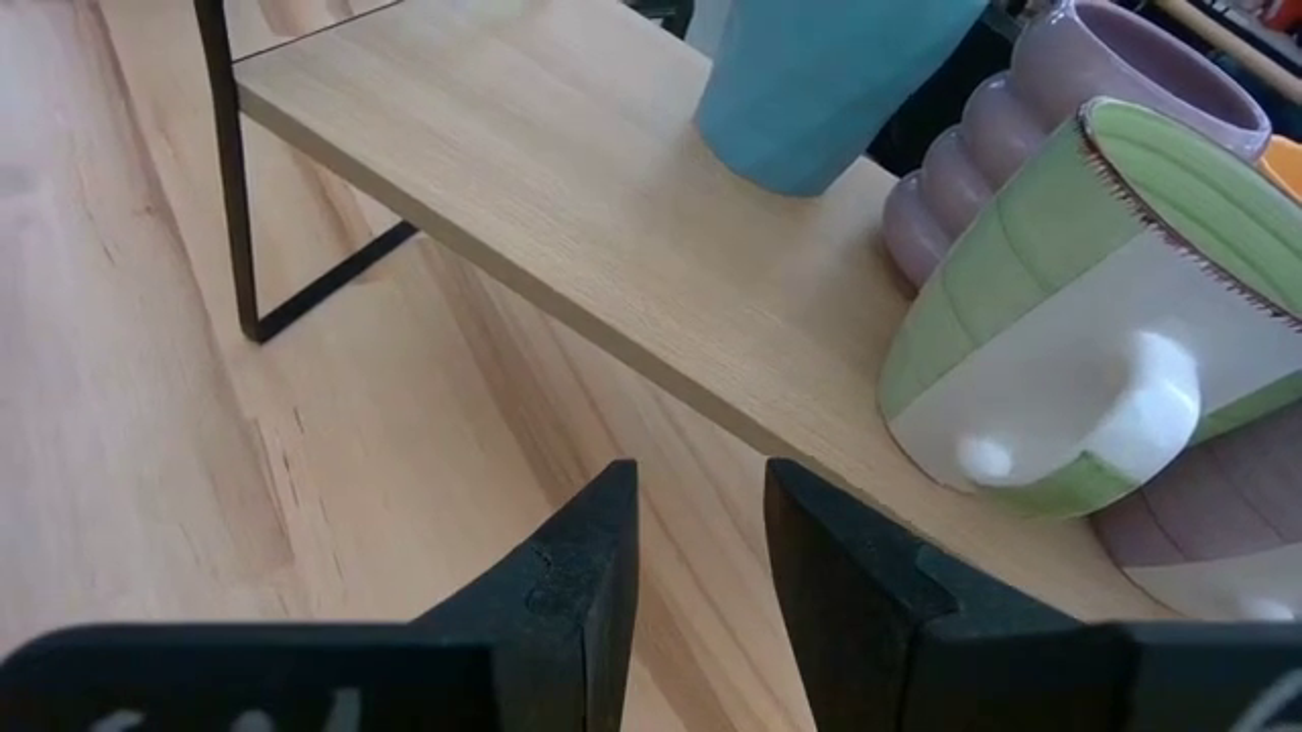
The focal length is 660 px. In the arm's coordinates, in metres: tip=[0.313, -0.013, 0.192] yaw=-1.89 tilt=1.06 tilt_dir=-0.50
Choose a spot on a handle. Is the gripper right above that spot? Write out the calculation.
Handle: at (1136, 440)
Going straight down, the gripper lands at: (510, 723)
Offset right in the picture ≈ 0.090 m
Offset up in the picture ≈ 0.019 m
Picture right, in the arm's axes = (cos(yaw), sin(yaw)) = (cos(-1.89), sin(-1.89)) = (-0.314, -0.949)
Picture up, in the arm's axes = (-sin(yaw), cos(yaw)) = (0.949, -0.314)
Move = offset right × picture right + offset up × picture up = 0.090 × (-0.314, -0.949) + 0.019 × (0.949, -0.314) = (-0.010, -0.091) m
Target = tip + move = (0.313, -0.013) + (-0.010, -0.091) = (0.303, -0.104) m
Length of the move = √((-0.010)² + (-0.091)²) = 0.092 m
Lined up (within 0.02 m)? 0.092 ≥ 0.02, so no
